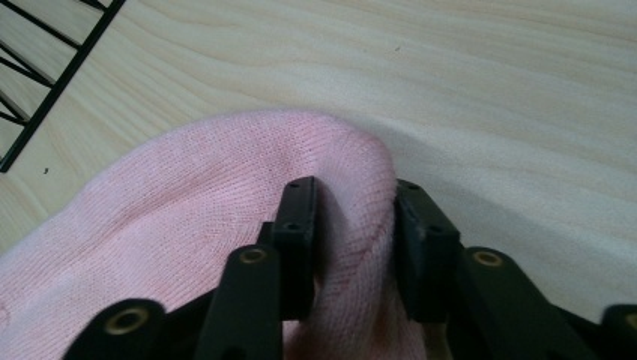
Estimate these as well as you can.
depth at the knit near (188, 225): 0.118 m.
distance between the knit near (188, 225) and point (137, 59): 0.136 m.
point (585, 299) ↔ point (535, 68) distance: 0.076 m.
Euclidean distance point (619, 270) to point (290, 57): 0.142 m.
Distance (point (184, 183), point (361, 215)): 0.068 m.
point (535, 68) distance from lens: 0.113 m.
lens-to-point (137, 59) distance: 0.198 m.
